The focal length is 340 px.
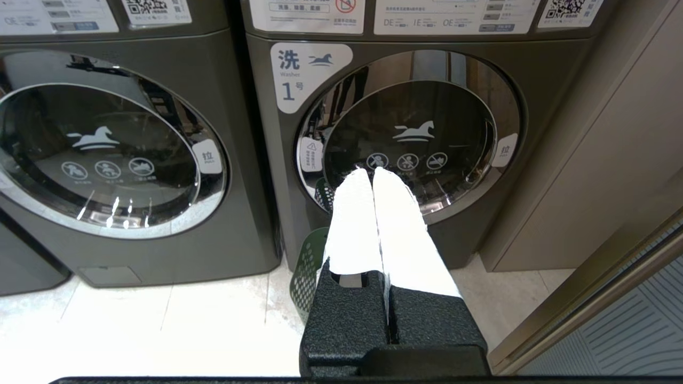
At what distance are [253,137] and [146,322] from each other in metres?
0.761

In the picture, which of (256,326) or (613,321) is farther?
(256,326)

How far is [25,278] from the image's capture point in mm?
1110

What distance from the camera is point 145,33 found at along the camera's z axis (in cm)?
59.6

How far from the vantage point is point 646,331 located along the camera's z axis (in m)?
0.562

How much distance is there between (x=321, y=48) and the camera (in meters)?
0.621

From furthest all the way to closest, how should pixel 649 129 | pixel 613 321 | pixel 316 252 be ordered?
pixel 316 252 → pixel 649 129 → pixel 613 321

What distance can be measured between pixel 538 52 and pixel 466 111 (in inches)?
6.73

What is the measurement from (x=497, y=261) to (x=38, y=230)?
4.614 feet

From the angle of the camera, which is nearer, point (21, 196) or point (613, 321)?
point (613, 321)

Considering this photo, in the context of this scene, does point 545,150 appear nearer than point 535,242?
Yes

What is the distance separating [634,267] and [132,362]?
1.285 metres

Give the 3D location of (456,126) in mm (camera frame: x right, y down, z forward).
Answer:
(260, -149, 796)

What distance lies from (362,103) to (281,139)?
0.652ft

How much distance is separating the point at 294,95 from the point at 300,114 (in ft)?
0.153

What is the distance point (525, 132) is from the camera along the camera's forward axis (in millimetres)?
815

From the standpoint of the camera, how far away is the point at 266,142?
815mm

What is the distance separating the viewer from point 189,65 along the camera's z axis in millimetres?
653

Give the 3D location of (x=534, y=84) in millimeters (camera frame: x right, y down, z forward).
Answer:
(399, -222, 718)

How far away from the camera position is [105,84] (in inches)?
25.99

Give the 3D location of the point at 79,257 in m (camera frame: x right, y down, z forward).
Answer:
(-0.796, 0.200, 1.042)

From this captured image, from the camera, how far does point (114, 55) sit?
614 mm

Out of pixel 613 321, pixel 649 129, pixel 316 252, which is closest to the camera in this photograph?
pixel 613 321
